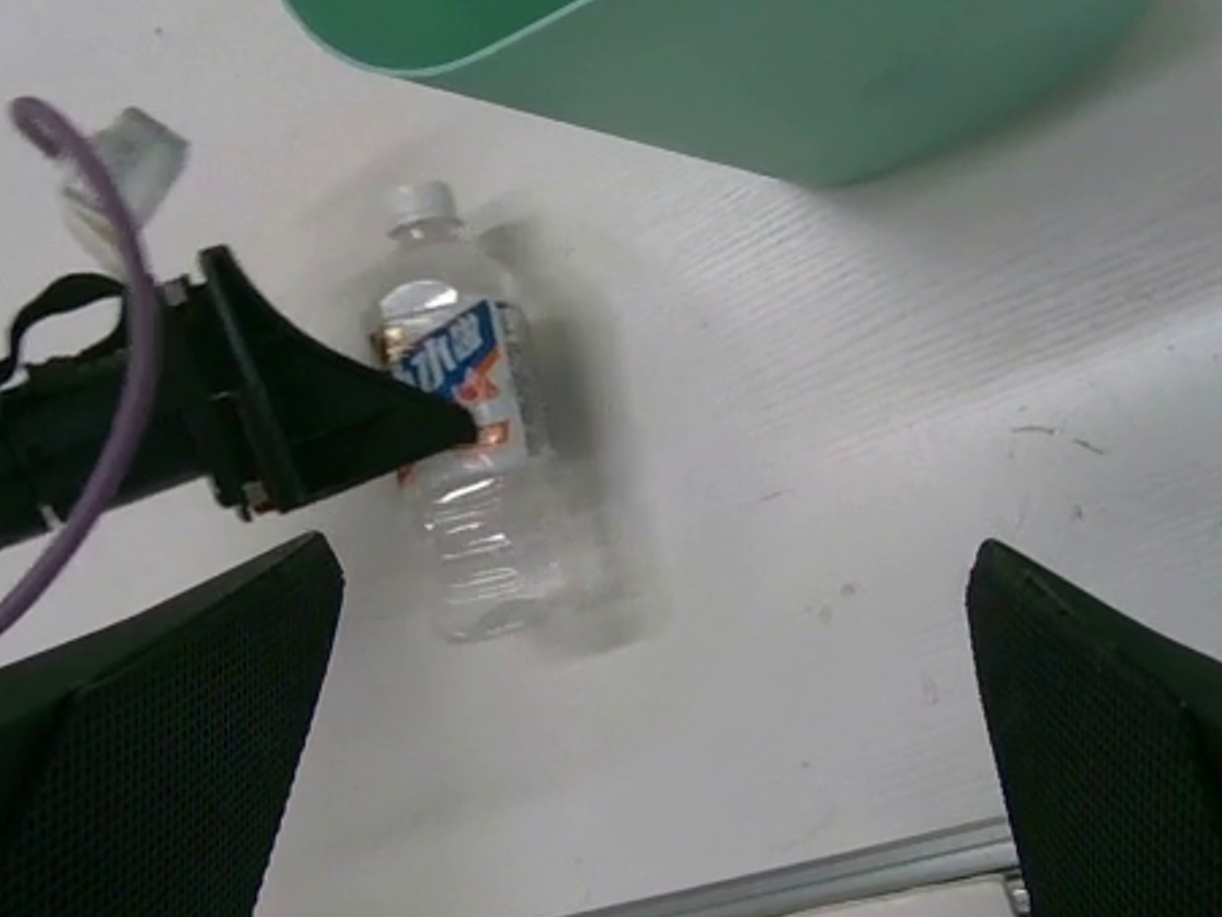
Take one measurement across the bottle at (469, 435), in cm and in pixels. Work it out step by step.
Real size ≈ 21.0 cm
Edges: (419, 186), (510, 631)
Size in pixels = √((510 - 419)² + (631 - 186)²) = 454 px
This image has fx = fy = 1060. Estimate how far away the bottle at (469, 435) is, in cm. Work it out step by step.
Distance from the camera = focal length × real size / size in pixels = 1060 × 21.0 / 454 = 49.0 cm
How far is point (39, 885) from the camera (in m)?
0.083
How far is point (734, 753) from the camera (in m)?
0.481
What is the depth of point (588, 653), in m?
0.510
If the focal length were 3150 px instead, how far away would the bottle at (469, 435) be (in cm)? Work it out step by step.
Distance from the camera = focal length × real size / size in pixels = 3150 × 21.0 / 454 = 145.7 cm
